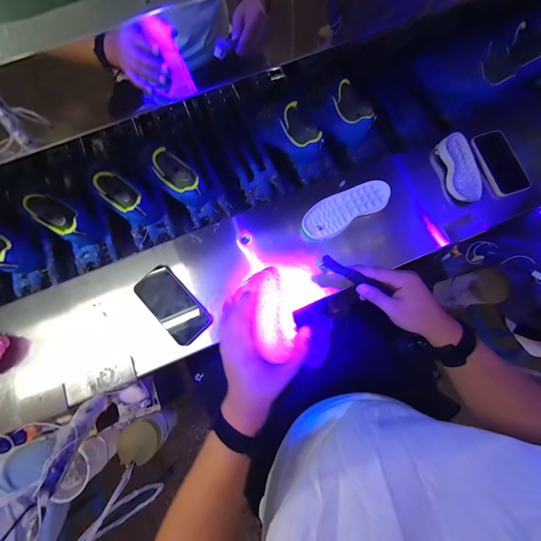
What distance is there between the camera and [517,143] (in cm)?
64.9

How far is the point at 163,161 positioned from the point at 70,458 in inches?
20.80

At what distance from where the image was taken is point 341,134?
0.59 meters

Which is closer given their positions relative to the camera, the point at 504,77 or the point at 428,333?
the point at 428,333

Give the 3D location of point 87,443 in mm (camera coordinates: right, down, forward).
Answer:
(-366, 347, 491)

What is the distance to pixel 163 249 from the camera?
0.54m

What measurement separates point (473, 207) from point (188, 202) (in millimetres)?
642

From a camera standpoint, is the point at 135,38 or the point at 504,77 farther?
the point at 504,77

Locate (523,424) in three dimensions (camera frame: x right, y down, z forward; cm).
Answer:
(35.7, 21.8, 34.6)

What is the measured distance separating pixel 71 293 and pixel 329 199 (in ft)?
1.91

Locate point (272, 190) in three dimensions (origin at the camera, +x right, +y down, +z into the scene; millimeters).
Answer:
(6, -195, 601)

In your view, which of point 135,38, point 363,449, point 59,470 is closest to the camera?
point 363,449

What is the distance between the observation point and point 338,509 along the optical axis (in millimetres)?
235

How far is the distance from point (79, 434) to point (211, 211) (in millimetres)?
473

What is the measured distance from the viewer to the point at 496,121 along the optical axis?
0.65m

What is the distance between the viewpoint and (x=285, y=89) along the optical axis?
67.5cm

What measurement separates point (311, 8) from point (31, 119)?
2.890 ft

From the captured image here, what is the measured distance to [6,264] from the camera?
0.50 meters

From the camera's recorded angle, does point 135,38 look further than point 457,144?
No

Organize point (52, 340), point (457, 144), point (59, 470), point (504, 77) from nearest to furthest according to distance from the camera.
1. point (59, 470)
2. point (52, 340)
3. point (457, 144)
4. point (504, 77)

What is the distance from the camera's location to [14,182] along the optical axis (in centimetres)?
59.4

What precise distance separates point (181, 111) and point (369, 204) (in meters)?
0.55

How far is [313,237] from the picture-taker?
0.52m
